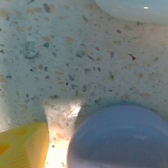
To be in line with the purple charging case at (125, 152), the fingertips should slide 0.4 cm right.
